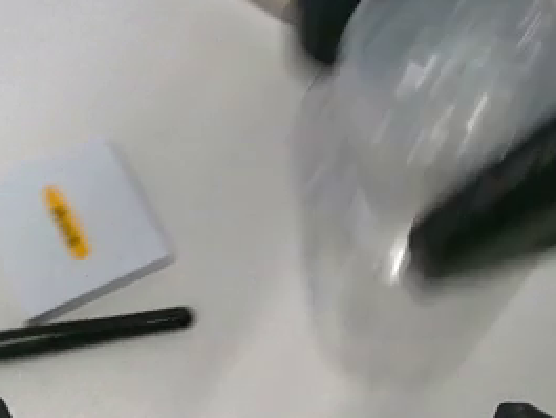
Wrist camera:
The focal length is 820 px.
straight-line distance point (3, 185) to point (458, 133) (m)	0.35
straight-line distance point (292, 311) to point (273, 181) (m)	0.07
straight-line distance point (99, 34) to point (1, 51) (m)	0.05
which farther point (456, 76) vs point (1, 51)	point (1, 51)
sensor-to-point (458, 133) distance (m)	0.09
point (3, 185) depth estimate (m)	0.41
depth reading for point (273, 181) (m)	0.43
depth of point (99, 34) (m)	0.46
